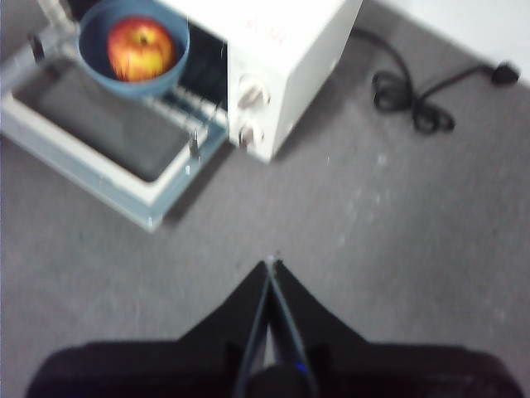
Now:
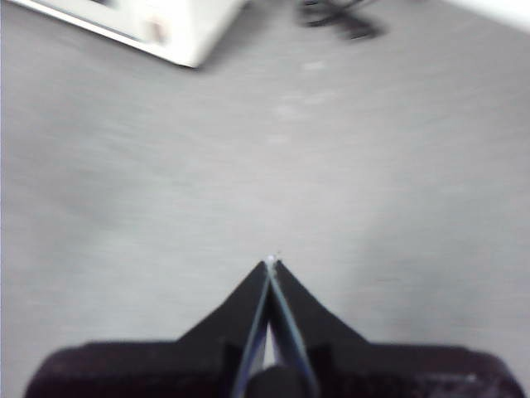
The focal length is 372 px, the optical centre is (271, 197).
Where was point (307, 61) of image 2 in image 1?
[377, 154]
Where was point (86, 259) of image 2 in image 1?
hidden
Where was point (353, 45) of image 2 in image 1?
[424, 139]
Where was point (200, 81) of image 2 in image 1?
[275, 168]
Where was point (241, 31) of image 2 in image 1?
[318, 113]
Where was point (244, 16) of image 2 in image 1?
[323, 97]
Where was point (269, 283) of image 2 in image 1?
on the gripper
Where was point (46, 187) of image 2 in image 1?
[137, 266]
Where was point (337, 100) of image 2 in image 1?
[399, 202]
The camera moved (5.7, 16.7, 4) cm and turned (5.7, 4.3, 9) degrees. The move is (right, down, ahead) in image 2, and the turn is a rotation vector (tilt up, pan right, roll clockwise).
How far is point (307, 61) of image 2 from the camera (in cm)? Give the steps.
In image 1: (377, 154)
Lens distortion: small
With the camera's turn undone = (377, 154) rotated by (-5.7, -4.3, -9) degrees = (342, 178)
Shift in y = 178 - 61 = 117 px
Pixels from centre = 178 - 197 = -19 px
Depth = (focal length × move down - pixels from centre × move ahead) / shift = (372 × 16.7 - (-19) × 4) / 117 = (6212.4 - (-76)) / 117 = 6288.4 / 117 = 53.7 cm
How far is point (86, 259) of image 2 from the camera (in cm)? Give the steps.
In image 1: hidden, so can't triangulate
Estimated depth ≈ 36.5 cm
